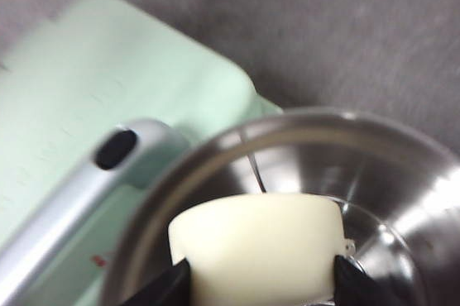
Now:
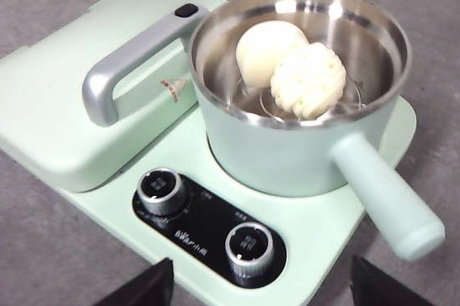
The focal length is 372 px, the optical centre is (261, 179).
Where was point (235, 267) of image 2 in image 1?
out of view
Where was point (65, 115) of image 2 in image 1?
out of view
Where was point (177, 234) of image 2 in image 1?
out of view
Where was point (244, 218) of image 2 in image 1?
out of view
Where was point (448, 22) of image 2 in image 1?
out of view
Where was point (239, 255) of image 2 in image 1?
out of view
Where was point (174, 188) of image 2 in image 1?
out of view
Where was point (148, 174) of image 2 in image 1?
out of view
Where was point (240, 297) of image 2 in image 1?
out of view
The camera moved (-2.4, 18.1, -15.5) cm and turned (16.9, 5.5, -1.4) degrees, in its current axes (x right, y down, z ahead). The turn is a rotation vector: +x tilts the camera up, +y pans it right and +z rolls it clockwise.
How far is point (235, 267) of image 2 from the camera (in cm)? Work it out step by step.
Same point in image 1: out of view, so can't triangulate
Depth ≈ 25.2 cm
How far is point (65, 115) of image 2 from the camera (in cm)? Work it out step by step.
Same point in image 1: out of view, so can't triangulate
Depth ≈ 30.6 cm
